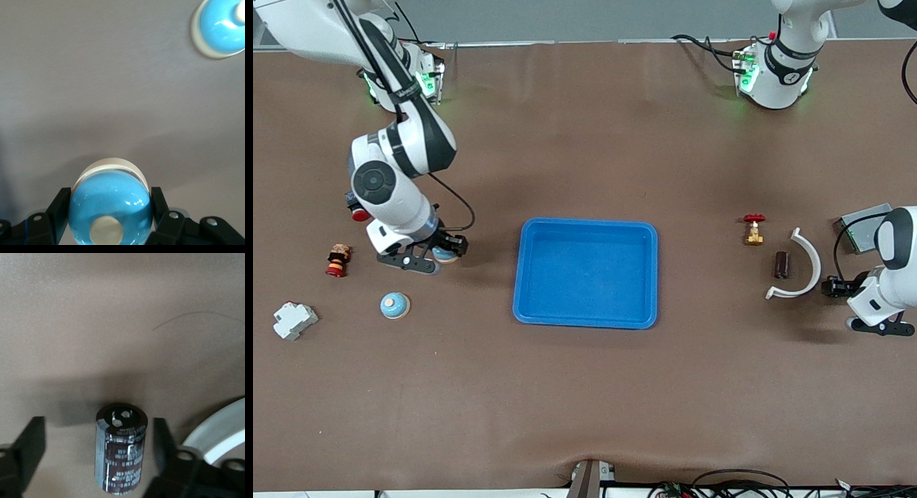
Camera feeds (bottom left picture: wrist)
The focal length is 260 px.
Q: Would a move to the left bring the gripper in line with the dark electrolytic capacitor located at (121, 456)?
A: no
